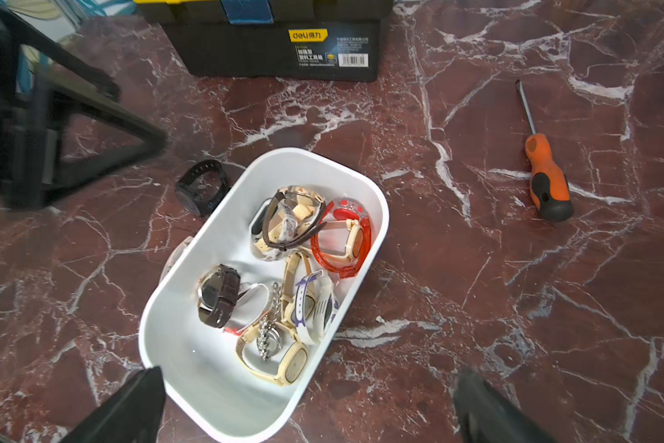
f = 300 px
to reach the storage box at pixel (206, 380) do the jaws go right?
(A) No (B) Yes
(A) No

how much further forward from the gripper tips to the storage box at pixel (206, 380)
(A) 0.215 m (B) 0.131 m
(B) 0.131 m

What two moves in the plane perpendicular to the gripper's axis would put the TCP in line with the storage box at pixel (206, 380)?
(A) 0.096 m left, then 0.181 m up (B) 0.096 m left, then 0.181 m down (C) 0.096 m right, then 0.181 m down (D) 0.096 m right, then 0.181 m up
(B) 0.096 m left, then 0.181 m down

